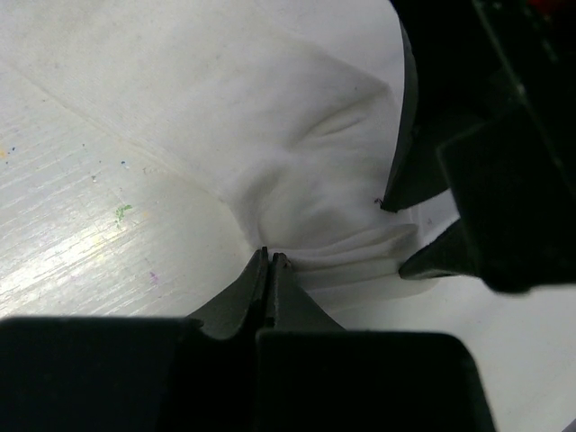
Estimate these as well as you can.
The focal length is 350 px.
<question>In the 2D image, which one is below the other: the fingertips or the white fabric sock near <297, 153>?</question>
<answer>The fingertips.</answer>
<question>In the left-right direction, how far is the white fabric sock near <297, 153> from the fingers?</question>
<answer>0.010 m to the right.</answer>
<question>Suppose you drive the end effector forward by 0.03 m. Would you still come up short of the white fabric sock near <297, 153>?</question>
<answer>Yes.</answer>
